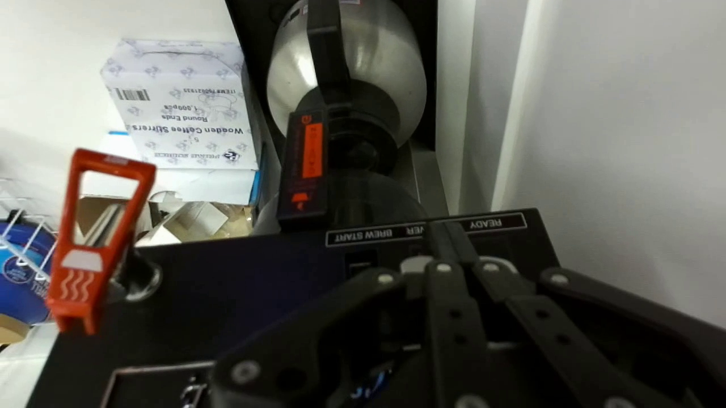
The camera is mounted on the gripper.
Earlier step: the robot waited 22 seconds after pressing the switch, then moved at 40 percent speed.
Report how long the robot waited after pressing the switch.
The robot waited 22 seconds after pressing the switch.
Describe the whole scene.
A black coffee brewer with a red tap handle appears upside down in the view, with a metal carafe that has a black handle beyond it. A white box of wooden coffee stirrers and some other supplies sit to the left, and a plain pale surface fills the right side. The dark gripper reaches in from the bottom edge.
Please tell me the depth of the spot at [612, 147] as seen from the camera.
25.0 cm
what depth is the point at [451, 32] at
48.1 cm
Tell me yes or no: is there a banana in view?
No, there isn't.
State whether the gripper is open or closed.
The gripper looks closed, with its fingers together.
